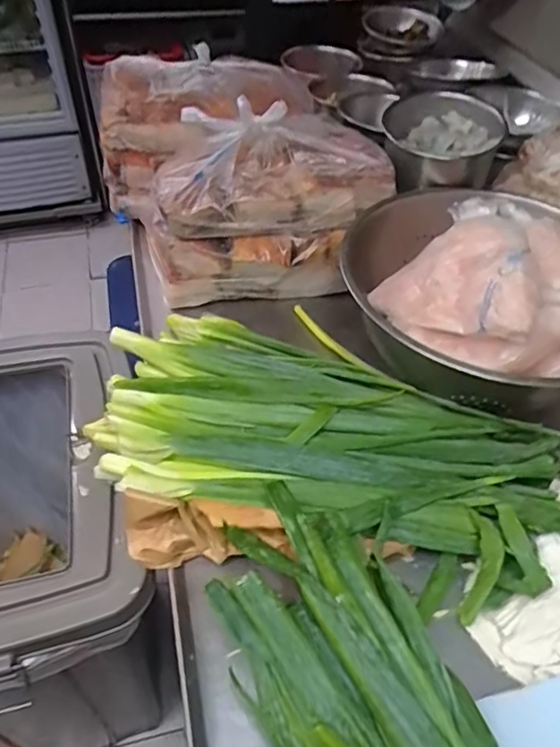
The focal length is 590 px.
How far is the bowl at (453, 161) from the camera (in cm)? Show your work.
Edge pixels: (384, 133), (505, 133)
Real span ≈ 16.0 cm
Apparent span = 505 - 384 = 121 px
Depth = focal length × real span / apparent span = 590 × 16.0 / 121 = 78.0 cm
